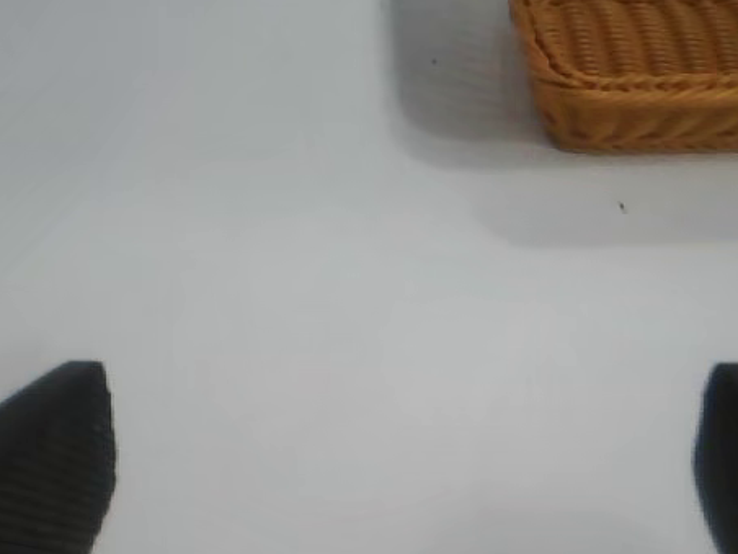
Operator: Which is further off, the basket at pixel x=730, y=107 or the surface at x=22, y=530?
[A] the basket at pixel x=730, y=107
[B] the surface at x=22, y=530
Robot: A
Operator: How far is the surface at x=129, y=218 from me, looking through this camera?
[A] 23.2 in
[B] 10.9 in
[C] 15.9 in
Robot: C
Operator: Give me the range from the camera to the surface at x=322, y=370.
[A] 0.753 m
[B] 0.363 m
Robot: B
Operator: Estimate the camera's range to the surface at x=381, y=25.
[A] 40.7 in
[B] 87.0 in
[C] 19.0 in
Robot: C
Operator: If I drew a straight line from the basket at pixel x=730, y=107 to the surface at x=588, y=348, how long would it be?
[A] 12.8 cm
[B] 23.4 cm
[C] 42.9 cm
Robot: A
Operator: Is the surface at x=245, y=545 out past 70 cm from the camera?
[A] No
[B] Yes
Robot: A
